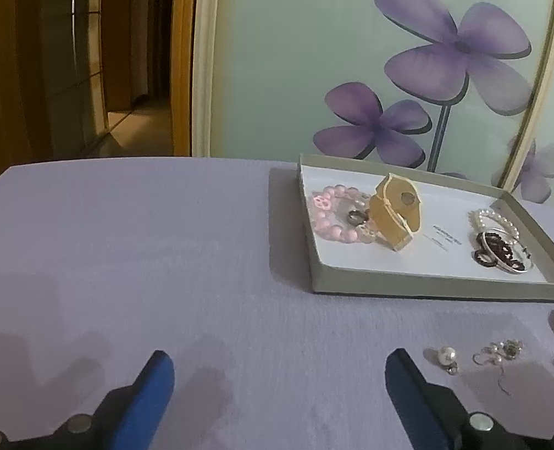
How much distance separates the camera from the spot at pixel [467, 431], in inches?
About 2.4 in.
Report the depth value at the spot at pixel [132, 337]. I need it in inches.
About 7.3 in.
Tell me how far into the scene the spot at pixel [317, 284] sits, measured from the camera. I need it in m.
About 0.227 m.
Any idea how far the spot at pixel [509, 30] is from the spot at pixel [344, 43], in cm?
About 42.5 cm.
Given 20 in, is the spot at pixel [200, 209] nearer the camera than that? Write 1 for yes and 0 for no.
1
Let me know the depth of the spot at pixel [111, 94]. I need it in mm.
About 2705 mm.
